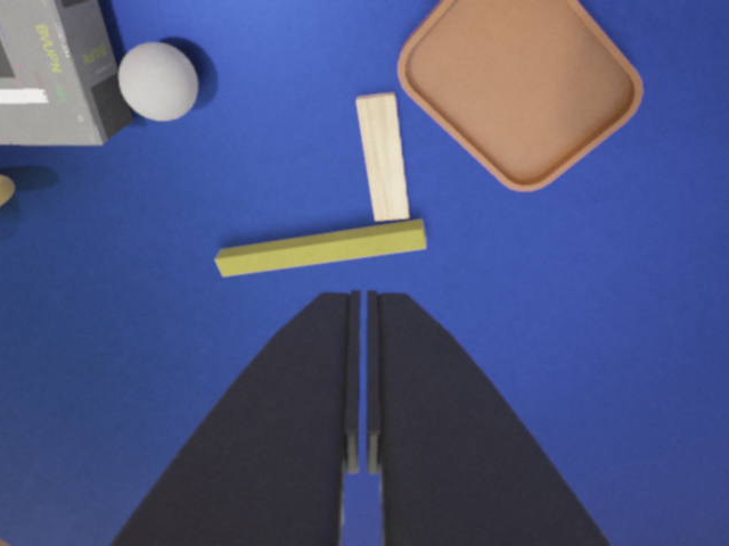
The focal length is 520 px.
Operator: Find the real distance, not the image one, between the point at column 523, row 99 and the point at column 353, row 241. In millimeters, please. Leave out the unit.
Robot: 130
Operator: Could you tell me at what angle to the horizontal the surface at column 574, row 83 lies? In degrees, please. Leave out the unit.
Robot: 0
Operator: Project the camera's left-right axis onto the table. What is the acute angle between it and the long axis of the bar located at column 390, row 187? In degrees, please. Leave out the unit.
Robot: 81
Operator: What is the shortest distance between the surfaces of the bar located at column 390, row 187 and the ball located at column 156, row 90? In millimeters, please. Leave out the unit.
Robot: 87
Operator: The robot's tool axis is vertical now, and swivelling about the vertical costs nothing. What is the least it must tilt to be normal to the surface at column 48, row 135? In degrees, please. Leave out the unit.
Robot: 0
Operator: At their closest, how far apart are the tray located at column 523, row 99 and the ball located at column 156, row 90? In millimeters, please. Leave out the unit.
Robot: 109
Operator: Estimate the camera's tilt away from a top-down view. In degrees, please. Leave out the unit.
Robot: 36
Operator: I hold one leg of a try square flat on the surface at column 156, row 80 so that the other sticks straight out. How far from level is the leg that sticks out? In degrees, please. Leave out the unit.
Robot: 60
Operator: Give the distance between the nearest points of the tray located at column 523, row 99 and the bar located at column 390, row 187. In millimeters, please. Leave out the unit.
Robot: 7
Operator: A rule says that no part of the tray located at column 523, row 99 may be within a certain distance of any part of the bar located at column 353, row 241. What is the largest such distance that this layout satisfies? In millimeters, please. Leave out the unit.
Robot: 54
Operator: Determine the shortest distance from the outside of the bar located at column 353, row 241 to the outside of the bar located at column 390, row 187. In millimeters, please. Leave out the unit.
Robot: 6
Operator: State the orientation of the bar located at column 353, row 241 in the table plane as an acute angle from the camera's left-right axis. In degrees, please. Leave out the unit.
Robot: 13
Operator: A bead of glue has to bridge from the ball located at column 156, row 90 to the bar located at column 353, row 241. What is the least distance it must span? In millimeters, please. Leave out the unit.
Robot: 99
